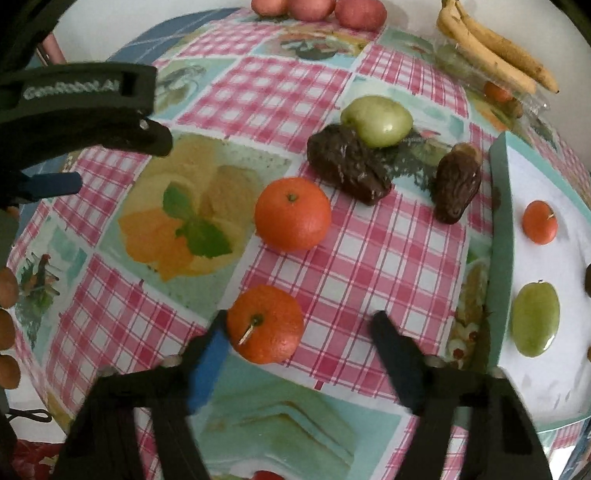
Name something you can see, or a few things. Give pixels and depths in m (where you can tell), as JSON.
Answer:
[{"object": "bench", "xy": [379, 257], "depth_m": 0.130}, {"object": "green fruit", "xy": [535, 319]}]

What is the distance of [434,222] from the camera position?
0.448 feet

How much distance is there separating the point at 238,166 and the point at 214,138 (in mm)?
38

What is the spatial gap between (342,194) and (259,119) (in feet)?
0.298

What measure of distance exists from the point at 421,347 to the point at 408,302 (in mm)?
28

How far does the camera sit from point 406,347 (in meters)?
0.078

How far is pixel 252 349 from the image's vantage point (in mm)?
93

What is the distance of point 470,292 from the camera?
0.121 meters

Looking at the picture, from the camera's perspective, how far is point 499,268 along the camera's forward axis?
11.0 centimetres

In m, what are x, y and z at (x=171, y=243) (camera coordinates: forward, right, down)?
(0.136, -0.078, 0.001)

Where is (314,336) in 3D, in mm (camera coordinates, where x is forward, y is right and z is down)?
(117, 10, 50)

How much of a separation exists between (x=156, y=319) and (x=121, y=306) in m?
0.032

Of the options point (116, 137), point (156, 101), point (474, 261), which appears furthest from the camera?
point (156, 101)

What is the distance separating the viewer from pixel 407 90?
0.179 m

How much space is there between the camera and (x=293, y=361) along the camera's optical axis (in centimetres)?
11.2

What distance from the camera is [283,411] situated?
102 mm

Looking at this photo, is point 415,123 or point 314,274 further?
point 415,123

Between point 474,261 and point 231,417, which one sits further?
point 474,261
